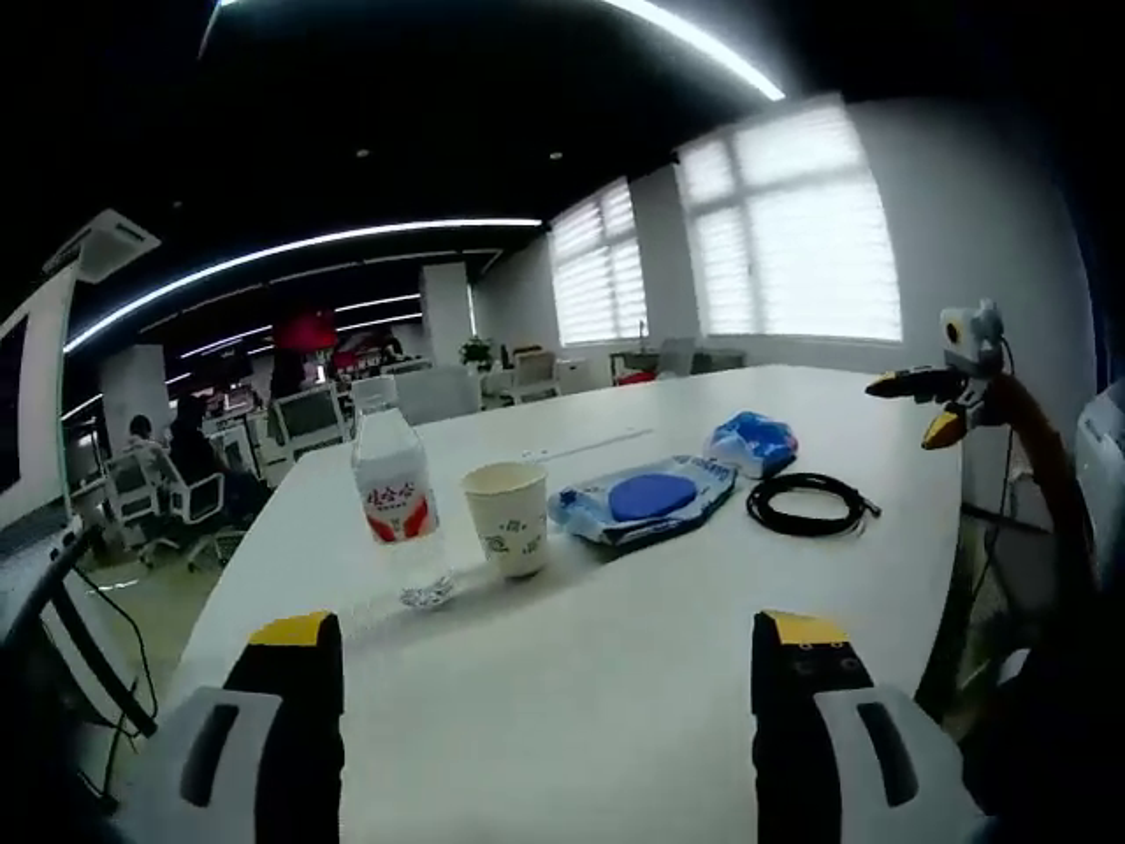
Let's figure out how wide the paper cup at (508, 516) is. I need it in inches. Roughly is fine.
2
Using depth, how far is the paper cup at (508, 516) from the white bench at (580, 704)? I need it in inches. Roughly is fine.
6
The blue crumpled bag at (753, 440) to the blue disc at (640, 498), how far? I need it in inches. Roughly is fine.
8
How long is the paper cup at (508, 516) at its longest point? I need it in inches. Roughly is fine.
4
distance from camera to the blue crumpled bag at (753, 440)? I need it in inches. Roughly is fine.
18
